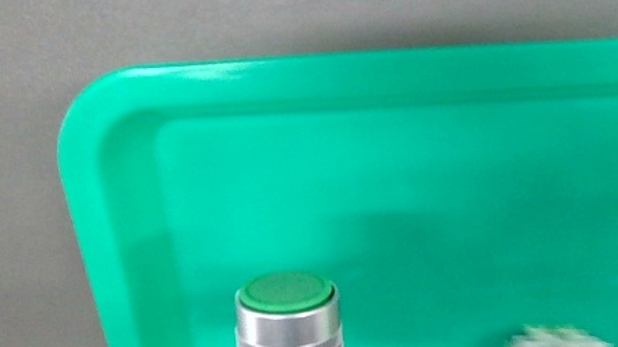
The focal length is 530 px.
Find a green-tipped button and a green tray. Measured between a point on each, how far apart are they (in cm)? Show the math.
Green-tipped button: pixel (279, 294), depth ≈ 13.7 cm
Green tray: pixel (485, 192), depth ≈ 21.4 cm
Difference in the image plane ≈ 8.2 cm
Depth difference = 21.4 - 13.7 = 7.7 cm
Straight-line distance = √(difference in the image plane² + depth difference²) = √(8.2² + 7.7²) = 11.2 cm
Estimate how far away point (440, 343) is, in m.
0.245
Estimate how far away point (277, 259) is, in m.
0.231
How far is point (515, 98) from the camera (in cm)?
19.6
